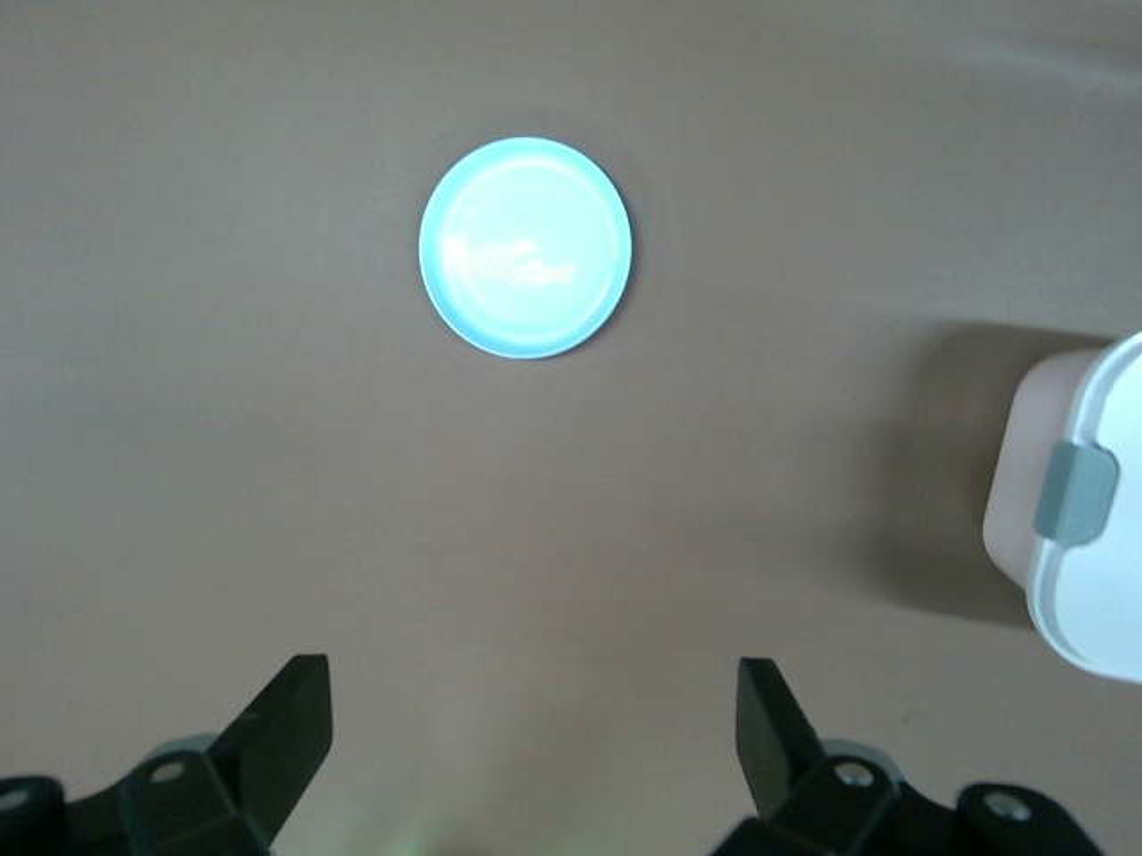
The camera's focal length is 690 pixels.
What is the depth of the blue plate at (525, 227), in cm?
58.6
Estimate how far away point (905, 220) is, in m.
0.572
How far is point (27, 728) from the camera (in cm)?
75.0
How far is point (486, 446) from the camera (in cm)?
64.3
